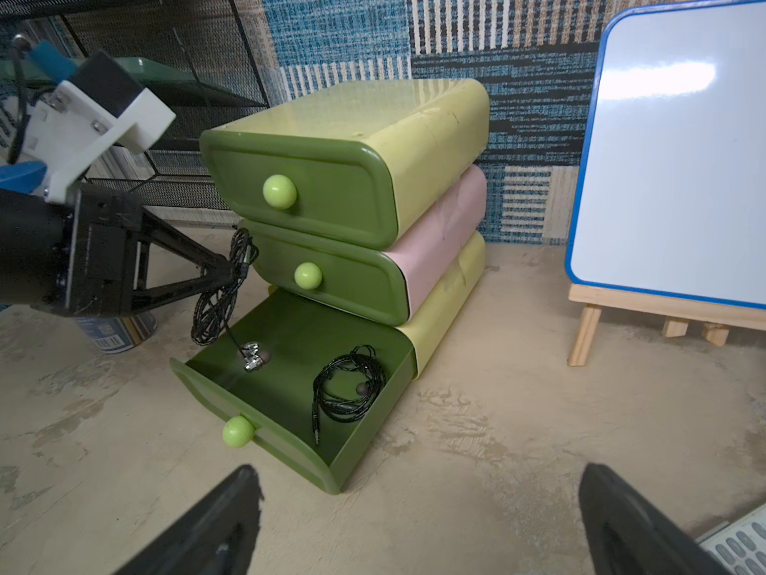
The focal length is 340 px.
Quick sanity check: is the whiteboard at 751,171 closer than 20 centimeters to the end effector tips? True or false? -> false
